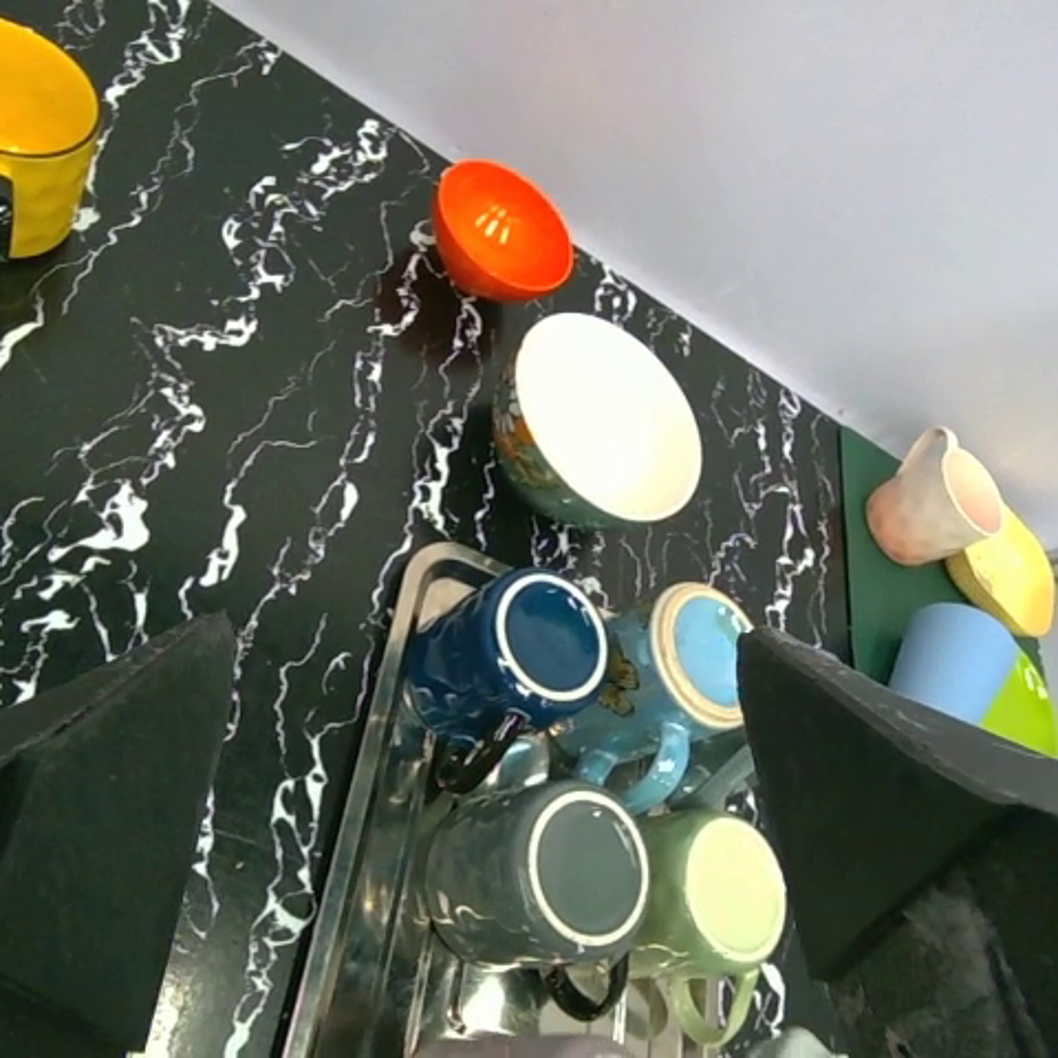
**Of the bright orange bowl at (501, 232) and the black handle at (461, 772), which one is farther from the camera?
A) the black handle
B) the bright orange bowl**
B

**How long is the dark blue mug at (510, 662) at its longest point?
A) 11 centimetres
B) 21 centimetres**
A

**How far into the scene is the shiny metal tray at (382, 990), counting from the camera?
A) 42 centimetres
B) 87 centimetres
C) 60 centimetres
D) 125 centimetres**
A

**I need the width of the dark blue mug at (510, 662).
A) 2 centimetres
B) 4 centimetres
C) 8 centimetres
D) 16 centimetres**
C

